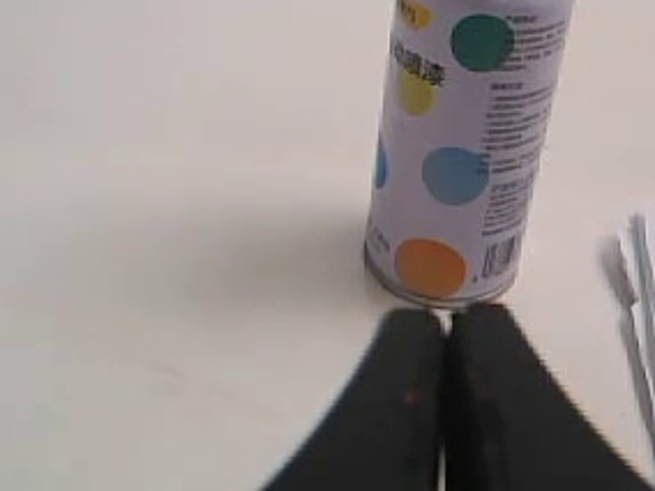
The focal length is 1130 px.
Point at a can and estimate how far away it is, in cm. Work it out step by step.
Position in the image: (469, 123)
Edge pixels: (389, 61), (554, 94)
Span in pixels = √((554 − 389)² + (94 − 61)²) = 168 px
Real span ≈ 5.7 cm
Depth = focal length × real span / span in pixels = 1130 × 5.7 / 168 = 38.3 cm
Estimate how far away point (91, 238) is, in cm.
42.3
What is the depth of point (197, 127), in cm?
49.5
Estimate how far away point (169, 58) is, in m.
0.545
